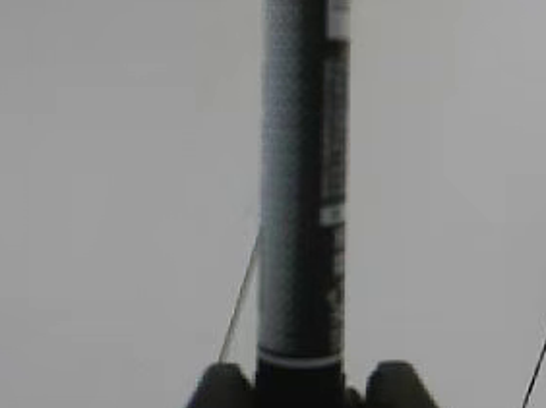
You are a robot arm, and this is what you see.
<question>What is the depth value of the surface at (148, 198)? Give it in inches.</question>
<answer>12.4 in</answer>
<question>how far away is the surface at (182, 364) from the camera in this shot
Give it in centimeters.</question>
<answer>35.9 cm</answer>
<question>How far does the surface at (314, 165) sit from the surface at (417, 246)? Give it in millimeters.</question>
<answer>377 mm</answer>
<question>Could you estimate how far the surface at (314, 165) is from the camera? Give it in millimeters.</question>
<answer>104 mm</answer>
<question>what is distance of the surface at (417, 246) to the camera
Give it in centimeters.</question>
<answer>47.4 cm</answer>
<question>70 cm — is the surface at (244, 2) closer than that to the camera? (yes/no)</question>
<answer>yes</answer>
